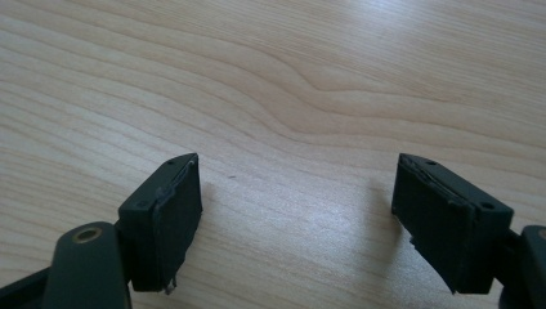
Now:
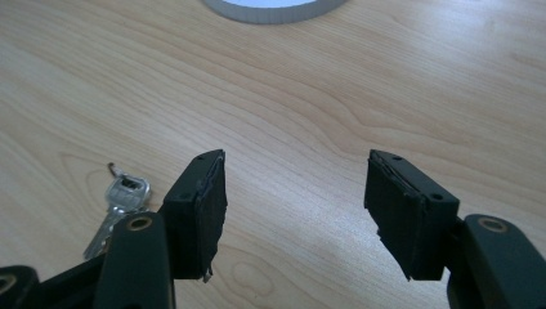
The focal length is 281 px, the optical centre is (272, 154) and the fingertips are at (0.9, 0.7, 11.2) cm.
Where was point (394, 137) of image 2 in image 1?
[364, 101]
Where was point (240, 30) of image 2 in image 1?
out of view
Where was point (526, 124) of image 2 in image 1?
[523, 67]
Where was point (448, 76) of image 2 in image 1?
[415, 15]
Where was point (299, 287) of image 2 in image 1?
out of view
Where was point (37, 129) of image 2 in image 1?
out of view
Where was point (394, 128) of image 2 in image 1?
[362, 89]
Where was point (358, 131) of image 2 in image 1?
[313, 100]
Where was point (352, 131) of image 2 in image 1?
[303, 101]
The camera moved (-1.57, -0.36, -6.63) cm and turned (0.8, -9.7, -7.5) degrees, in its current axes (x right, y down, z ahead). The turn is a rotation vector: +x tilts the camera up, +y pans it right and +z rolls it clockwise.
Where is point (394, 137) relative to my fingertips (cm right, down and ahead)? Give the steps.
Match in image 1: (364, 101)
Lens distortion: small
With the camera's turn undone = (364, 101) rotated by (-0.8, 9.7, 7.5) degrees = (426, 118)
Disparity in x = 426 - 394 = 32 px
Pixels from centre = 426 - 272 = 154 px
Depth = (focal length * move right - pixels from centre * move ahead) / disparity = (281 * (-1.57) - 154 * (-6.63)) / 32 = (-441.17 - (-1021.02)) / 32 = 579.85 / 32 = 18.1 cm
Right of the camera = (x - centre x) * depth / focal length = (394 - 272) * 18.1 / 281 = 7.9 cm
Down from the camera = (y - centre y) * depth / focal length = (137 - 154) * 18.1 / 281 = -1.1 cm
Offset = (right, down, depth) - fingertips = (7.9, -1.1, 18.1) - (0.9, 0.7, 11.2) = (7.0, -1.8, 6.9) cm
Between the fingers? no
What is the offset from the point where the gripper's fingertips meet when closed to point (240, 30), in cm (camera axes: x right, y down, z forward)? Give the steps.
Match in image 1: out of view, so can't triangulate
Depth by eye: about 24.0 cm
Right of the camera = (x - centre x) * depth / focal length = (240 - 272) * 24.0 / 281 = -2.7 cm
Down from the camera = (y - centre y) * depth / focal length = (30 - 154) * 24.0 / 281 = -10.6 cm
Offset = (right, down, depth) - fingertips = (-2.7, -10.6, 24.0) - (0.9, 0.7, 11.2) = (-3.6, -11.3, 12.8) cm
Between the fingers? no
